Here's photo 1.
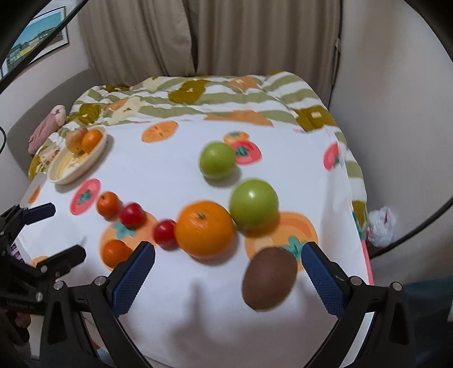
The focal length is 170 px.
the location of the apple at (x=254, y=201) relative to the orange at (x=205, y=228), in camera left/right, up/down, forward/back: 4.6 cm right, 2.4 cm up and 1.6 cm forward
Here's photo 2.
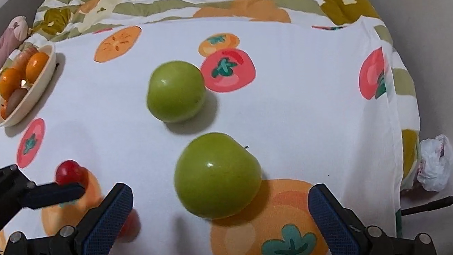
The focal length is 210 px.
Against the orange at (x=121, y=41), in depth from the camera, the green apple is closer.
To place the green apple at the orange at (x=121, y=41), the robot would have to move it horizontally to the left in the image.
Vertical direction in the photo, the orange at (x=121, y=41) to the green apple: down.
